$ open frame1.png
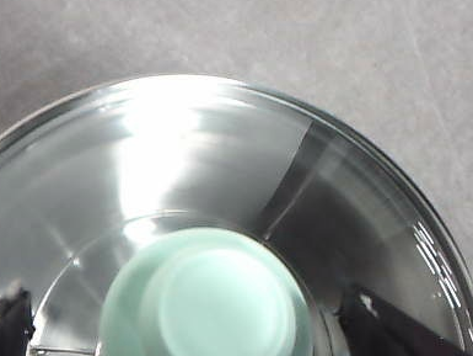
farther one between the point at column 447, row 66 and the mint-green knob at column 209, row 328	The point at column 447, row 66
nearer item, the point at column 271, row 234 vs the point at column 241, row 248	The point at column 241, row 248
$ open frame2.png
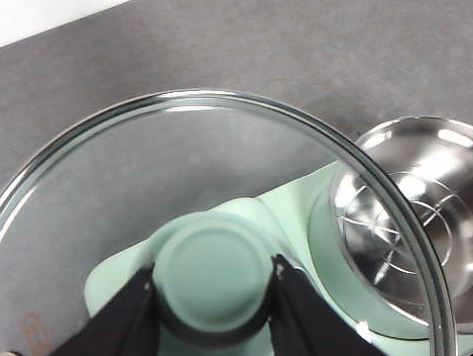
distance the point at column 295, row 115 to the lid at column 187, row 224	7.7 centimeters
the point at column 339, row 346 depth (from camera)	8.1 centimeters
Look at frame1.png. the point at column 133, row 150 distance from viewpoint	17.6 centimeters
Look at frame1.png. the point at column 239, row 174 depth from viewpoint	19.1 centimeters
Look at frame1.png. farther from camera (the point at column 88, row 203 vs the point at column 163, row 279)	The point at column 88, row 203
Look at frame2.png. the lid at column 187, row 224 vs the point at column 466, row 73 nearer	The lid at column 187, row 224
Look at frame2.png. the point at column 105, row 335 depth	8.4 centimeters
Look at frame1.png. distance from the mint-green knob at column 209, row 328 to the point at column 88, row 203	8.2 centimeters
